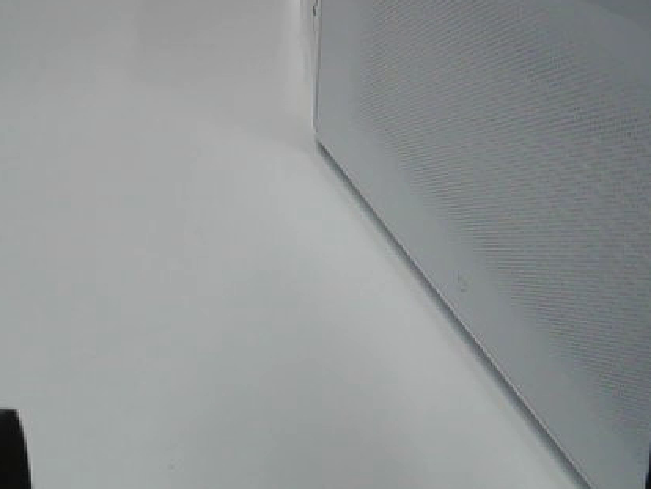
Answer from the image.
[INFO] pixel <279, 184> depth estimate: 20.4 inches.
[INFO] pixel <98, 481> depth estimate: 14.8 inches.
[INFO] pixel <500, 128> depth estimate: 13.8 inches.
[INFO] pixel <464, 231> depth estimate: 16.0 inches.
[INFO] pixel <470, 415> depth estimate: 15.8 inches.
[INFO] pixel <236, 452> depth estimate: 15.2 inches.
